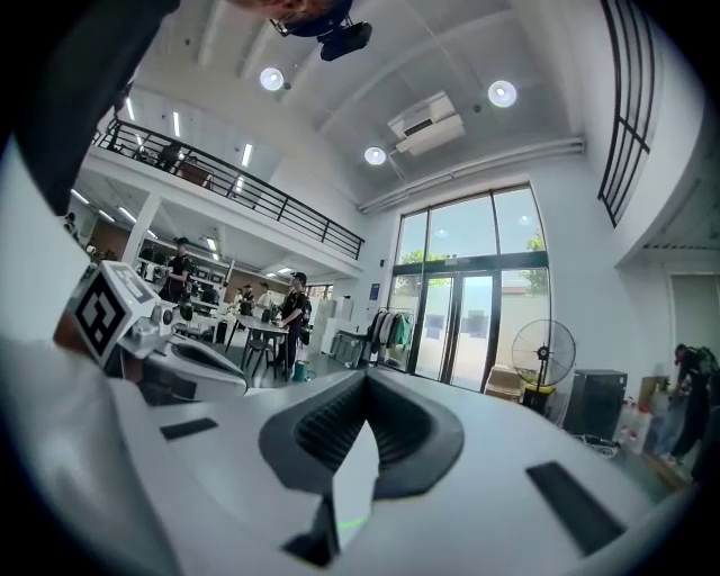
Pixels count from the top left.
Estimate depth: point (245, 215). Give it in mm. 3138 mm
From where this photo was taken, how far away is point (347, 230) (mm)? 5289 mm
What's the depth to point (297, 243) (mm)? 4067 mm
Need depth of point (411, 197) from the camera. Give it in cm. 483.4 cm
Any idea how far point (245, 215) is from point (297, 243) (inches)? 54.9 in
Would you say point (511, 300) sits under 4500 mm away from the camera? yes
